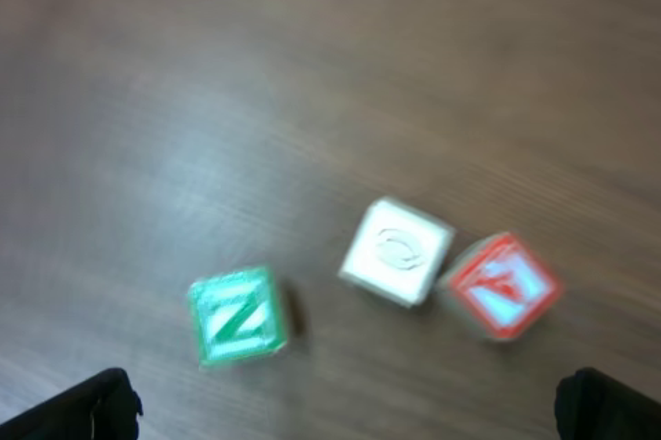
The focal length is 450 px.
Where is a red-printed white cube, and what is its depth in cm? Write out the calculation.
Pixel: (501, 288)
Edges: (467, 254), (533, 321)
Apparent size = √((533 - 467)² + (321 - 254)²) = 94 px
Actual size ≈ 3.3 cm
Depth = focal length · actual size / apparent size = 450 · 3.3 / 94 = 15.8 cm
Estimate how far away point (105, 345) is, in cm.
18.4
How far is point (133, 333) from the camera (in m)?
0.185
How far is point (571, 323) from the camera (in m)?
0.191
